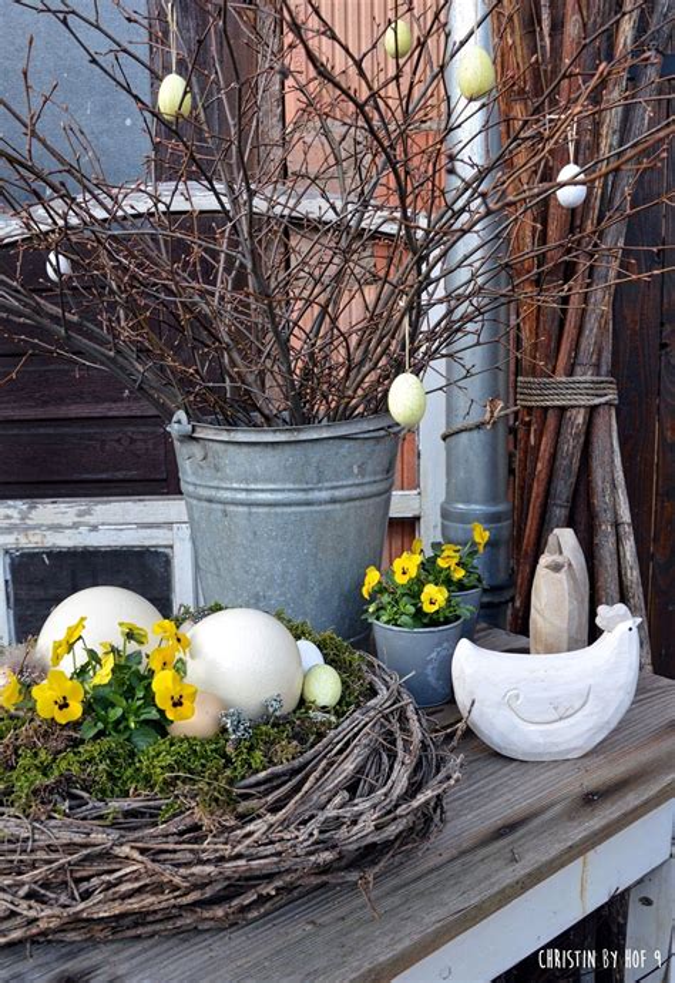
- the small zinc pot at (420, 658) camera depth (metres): 1.74
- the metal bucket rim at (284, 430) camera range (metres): 1.72
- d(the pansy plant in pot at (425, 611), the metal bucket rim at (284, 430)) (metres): 0.28
